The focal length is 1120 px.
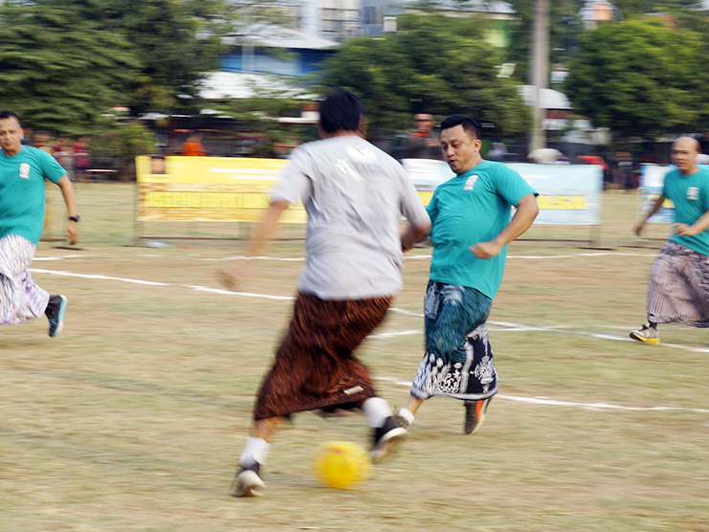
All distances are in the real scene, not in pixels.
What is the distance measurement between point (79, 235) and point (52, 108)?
1638 centimetres

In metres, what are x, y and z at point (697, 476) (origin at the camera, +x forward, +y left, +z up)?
(5.31, -1.61, -0.99)

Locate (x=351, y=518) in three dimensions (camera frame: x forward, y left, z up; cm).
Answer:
(451, 1, -102)

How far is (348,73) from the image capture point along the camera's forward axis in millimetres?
43745

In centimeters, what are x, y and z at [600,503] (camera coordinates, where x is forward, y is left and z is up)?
(482, -105, -102)

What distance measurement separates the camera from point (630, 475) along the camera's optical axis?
532 centimetres

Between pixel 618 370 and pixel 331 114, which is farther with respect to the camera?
pixel 618 370

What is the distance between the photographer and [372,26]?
72.1 meters

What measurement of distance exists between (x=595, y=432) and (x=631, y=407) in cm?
82

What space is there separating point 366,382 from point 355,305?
1.36 ft

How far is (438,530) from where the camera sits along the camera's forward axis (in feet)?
14.4

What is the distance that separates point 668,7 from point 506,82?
41259 mm

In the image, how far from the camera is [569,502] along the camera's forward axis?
15.8 feet

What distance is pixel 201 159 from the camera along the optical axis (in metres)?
16.8

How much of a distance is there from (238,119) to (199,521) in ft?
120

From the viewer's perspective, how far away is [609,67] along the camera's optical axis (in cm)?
4530

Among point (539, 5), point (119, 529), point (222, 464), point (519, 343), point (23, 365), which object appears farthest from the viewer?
point (539, 5)

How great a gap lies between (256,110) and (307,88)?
3394 mm

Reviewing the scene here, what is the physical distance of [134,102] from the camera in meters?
40.4

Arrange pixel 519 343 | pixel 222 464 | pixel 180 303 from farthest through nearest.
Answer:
pixel 180 303
pixel 519 343
pixel 222 464

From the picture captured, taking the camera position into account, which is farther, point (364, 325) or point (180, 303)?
point (180, 303)

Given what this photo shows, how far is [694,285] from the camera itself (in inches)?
371
